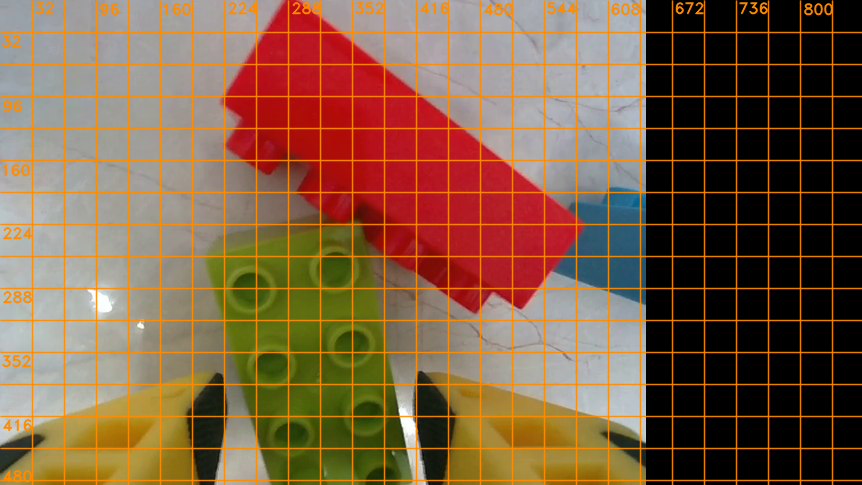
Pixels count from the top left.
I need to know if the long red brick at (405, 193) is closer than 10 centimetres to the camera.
yes

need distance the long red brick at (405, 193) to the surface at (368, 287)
about 2.2 centimetres

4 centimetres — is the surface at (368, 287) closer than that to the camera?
no

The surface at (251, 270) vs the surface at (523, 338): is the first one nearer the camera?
yes

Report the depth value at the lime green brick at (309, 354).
about 8.2 centimetres

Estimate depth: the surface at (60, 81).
about 8.3 centimetres

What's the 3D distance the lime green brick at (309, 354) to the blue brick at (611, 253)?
about 7.1 centimetres

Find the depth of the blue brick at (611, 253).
about 8.7 centimetres

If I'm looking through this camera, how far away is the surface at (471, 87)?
about 9.4 centimetres

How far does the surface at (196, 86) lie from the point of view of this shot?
about 8.6 centimetres

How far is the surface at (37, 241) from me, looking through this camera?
about 8.8 centimetres

